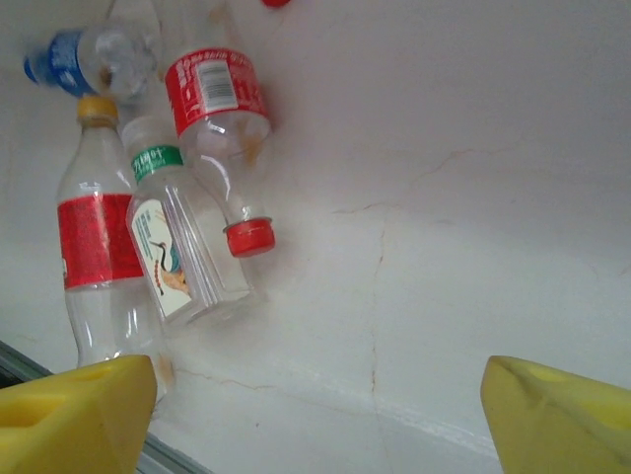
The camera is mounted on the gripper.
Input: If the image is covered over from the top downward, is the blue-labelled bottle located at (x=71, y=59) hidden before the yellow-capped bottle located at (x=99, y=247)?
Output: yes
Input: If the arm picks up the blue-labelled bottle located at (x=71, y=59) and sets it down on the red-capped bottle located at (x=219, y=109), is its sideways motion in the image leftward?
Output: no
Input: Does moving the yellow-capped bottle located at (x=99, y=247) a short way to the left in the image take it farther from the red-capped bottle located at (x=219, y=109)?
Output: yes
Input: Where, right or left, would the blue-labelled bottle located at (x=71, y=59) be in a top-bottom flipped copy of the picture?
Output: left
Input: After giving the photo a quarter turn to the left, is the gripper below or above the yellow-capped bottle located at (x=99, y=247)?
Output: above
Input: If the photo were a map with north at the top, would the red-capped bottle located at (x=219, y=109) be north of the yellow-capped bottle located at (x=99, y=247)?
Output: yes
